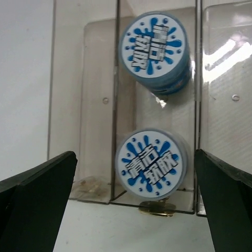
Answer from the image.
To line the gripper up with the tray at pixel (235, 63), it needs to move 11.2 cm to the right.
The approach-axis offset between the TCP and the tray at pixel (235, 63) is 12.3 cm.
